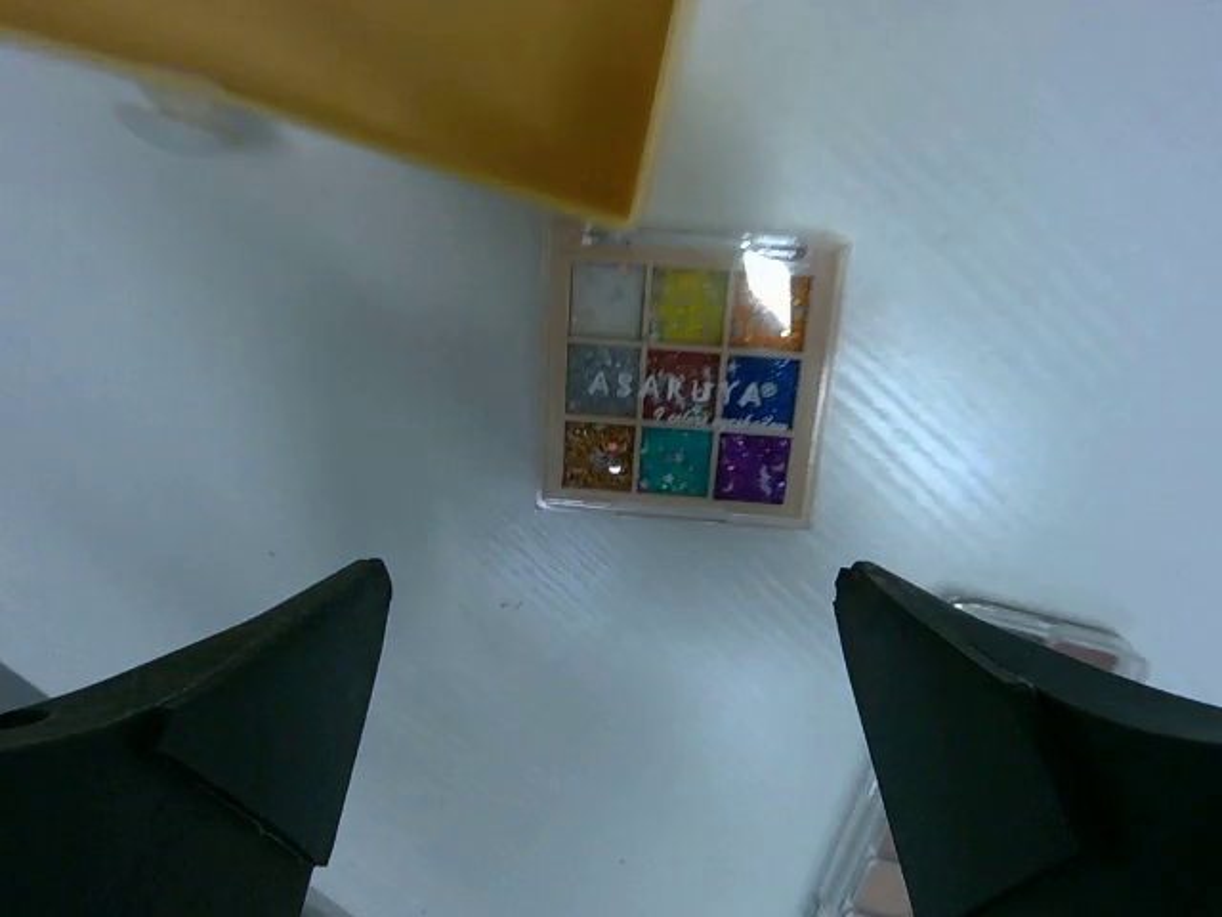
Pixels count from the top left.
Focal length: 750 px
gripper aperture needed for the colourful square palette near 690,342? No need to be exact.
Approximately 3 inches.
How far away does the colourful square palette near 690,342 sit from the point where this was shot? No need to be exact.
Approximately 7 inches.
